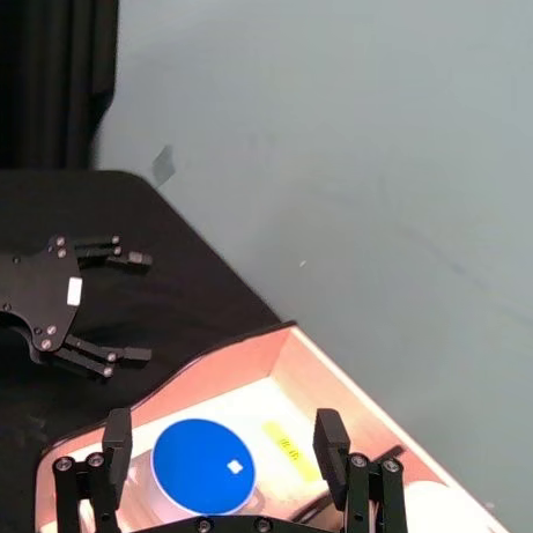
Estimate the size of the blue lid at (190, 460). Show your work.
Real span ≈ 5.1 cm
Opposite edges: (156, 443), (252, 491)
Apparent span = √((252 - 156)² + (491 - 443)²) = 107 px
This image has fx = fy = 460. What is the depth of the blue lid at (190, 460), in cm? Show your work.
Depth = focal length · real span / apparent span = 460 · 5.1 / 107 = 21.9 cm
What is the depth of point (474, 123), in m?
0.367
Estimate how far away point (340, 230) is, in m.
0.495
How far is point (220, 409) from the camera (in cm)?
32.6
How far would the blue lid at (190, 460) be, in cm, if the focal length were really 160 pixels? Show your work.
Depth = focal length · real span / apparent span = 160 · 5.1 / 107 = 7.6 cm
